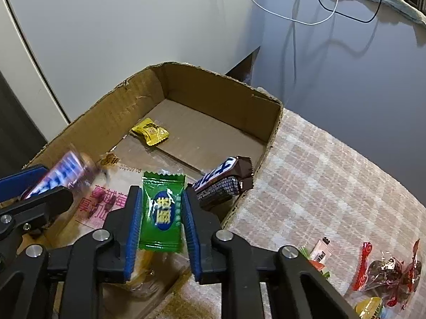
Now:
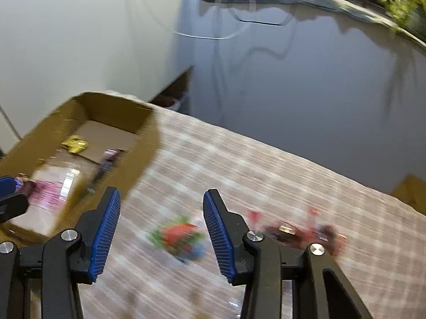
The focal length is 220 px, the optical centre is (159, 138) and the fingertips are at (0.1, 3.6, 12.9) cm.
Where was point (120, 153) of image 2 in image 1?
[245, 162]
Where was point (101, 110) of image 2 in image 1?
[183, 87]
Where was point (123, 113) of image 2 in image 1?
[219, 97]
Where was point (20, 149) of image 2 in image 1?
[71, 134]
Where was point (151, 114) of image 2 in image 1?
[279, 110]
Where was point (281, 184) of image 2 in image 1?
[383, 210]
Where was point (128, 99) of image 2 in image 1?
[236, 81]
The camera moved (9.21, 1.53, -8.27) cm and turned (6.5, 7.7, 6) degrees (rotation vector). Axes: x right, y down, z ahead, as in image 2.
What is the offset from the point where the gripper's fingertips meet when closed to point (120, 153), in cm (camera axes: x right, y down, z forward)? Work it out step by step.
Match in image 1: (245, 162)
Lens distortion: small
With the camera's turn undone = (245, 162) rotated by (-6.5, -7.7, -6) degrees = (217, 179)
Parallax in x = 217 − 120 = 97 px
Pixels from centre = 217 − 159 = 58 px
Depth = (focal length × move right − pixels from centre × move ahead) / parallax = (220 × 9.21 − 58 × (-8.27)) / 97 = (2026.2 − (-479.66)) / 97 = 2505.86 / 97 = 25.8 cm
Right of the camera = (x − centre x) × depth / focal length = (120 − 159) × 25.8 / 220 = -4.6 cm
Down from the camera = (y − centre y) × depth / focal length = (153 − 138) × 25.8 / 220 = 1.8 cm
Offset = (right, down, depth) − fingertips = (-4.6, 1.8, 25.8) − (0.1, 3.6, 12.9) = (-4.7, -1.8, 12.9) cm
Between the fingers? no
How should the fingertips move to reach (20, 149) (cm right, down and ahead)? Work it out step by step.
Match in image 1: (71, 134)
Lens distortion: large, but it mostly cancels out here
With the camera's turn undone = (71, 134) rotated by (-6.5, -7.7, -6) degrees = (35, 171)
Parallax in y = 171 − 149 = 22 px
Pixels from centre = 171 − 138 = 33 px
Depth = (focal length × move down − pixels from centre × move ahead) / parallax = (220 × 1.53 − 33 × (-8.27)) / 22 = (336.6 − (-272.91)) / 22 = 609.51 / 22 = 27.7 cm
Right of the camera ≈ -20.5 cm
Down from the camera ≈ 1.6 cm
Offset = (right, down, depth) − fingertips = (-20.5, 1.6, 27.7) − (0.1, 3.6, 12.9) = (-20.6, -2.0, 14.8) cm
Between the fingers? no
